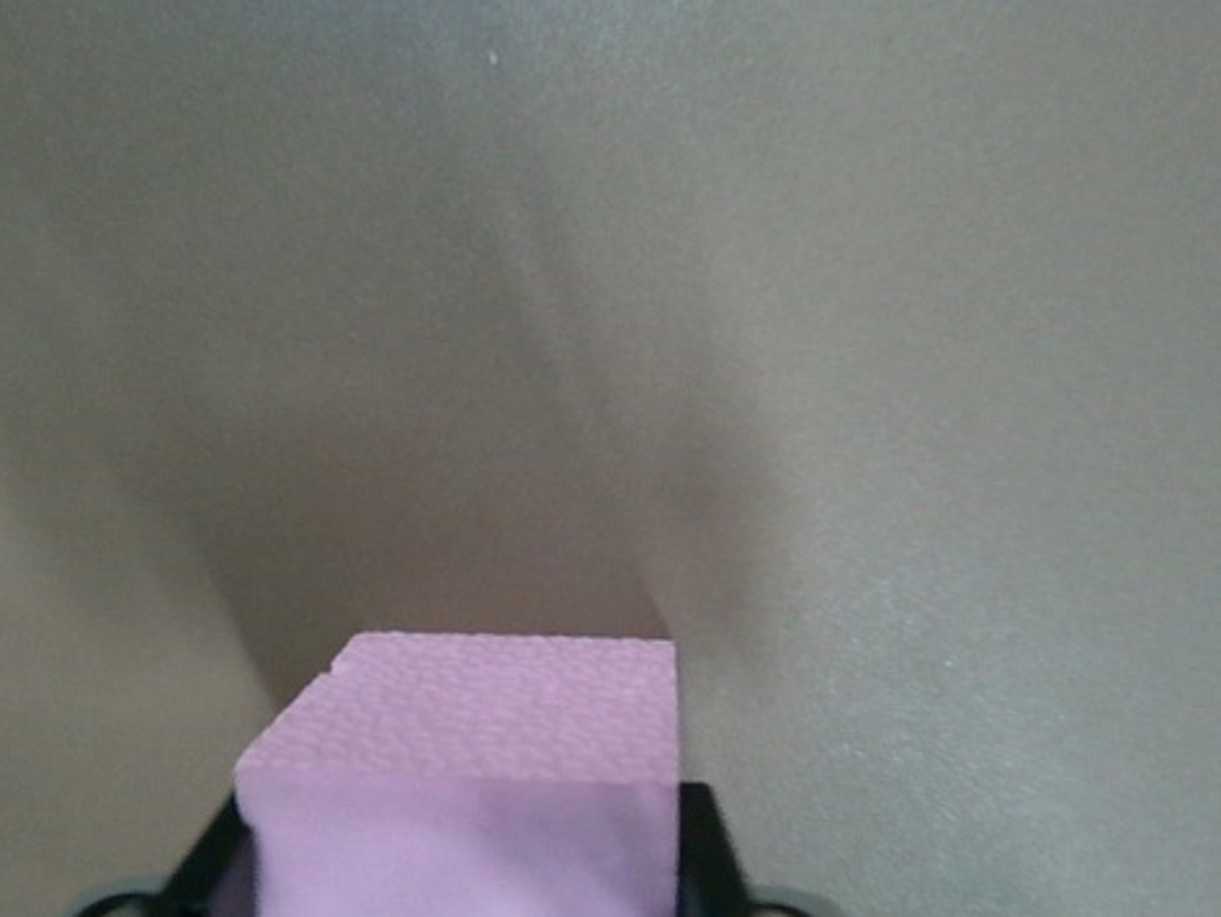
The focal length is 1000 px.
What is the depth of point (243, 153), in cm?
17.7
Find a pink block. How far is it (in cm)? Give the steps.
Position in the image: (459, 804)
Edge pixels: (258, 861), (673, 861)
Apparent size = 673 - 258 = 415 px
True size ≈ 5.6 cm
Depth = focal length × true size / apparent size = 1000 × 5.6 / 415 = 13.5 cm
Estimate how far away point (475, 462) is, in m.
0.18
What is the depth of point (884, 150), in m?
0.17
